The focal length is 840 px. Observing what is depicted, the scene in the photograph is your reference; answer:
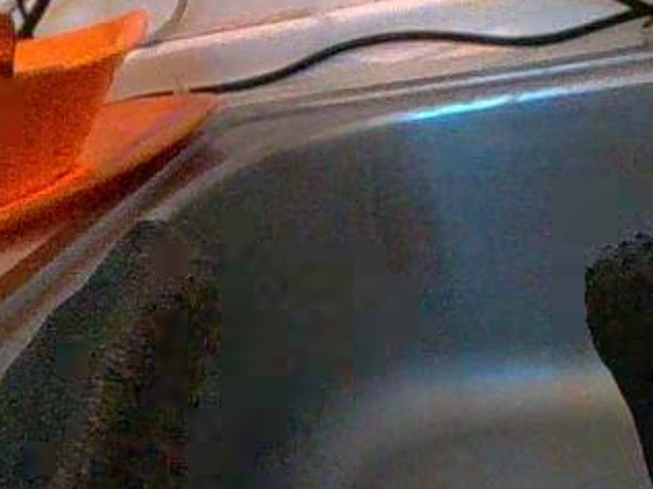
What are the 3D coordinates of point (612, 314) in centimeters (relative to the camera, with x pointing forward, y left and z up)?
(10.0, -3.5, -0.8)

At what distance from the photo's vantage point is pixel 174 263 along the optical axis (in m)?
0.092

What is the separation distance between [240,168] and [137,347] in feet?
1.051

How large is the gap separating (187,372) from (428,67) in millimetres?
395

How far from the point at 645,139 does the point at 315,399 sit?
205 millimetres

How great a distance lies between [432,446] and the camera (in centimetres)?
43.0

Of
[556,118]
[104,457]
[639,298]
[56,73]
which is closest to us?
[104,457]

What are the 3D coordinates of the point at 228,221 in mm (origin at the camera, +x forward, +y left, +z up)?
(380, 45, 11)

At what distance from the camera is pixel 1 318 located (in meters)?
0.274

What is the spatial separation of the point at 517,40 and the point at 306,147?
0.139 metres

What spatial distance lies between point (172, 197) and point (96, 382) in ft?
0.990

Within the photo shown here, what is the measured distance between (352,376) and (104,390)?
0.371m

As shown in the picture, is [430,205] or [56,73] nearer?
[56,73]

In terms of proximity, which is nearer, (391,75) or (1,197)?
(1,197)

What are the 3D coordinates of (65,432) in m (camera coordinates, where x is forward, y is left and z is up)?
(0.065, 0.020, -0.014)

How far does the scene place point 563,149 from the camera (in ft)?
1.294

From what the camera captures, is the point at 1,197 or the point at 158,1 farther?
the point at 158,1

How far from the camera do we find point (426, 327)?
0.435 m

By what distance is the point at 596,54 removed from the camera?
39.8 centimetres

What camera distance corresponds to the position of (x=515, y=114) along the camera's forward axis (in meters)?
0.395

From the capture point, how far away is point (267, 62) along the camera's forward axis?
0.504m

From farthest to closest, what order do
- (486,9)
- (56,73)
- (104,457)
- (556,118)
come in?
1. (486,9)
2. (556,118)
3. (56,73)
4. (104,457)

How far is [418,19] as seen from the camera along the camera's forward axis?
470 mm
